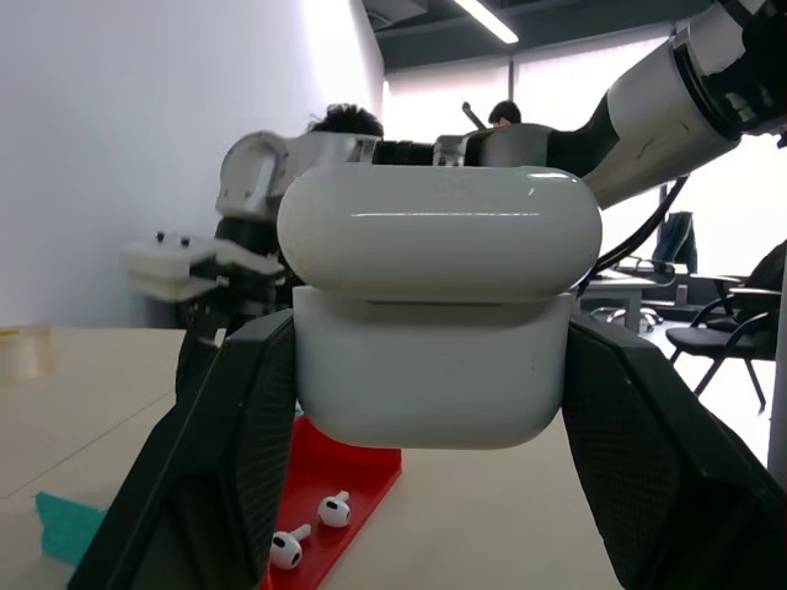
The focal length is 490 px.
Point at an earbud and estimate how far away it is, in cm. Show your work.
Location: (335, 510)
Opposite edges: (319, 510), (349, 510)
Apparent size = 349 - 319 = 30 px
True size: about 1.9 cm
Depth = focal length * true size / apparent size = 490 * 1.9 / 30 = 31.0 cm
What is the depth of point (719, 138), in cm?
26.5
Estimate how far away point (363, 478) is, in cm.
34.0
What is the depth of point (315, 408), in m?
0.089
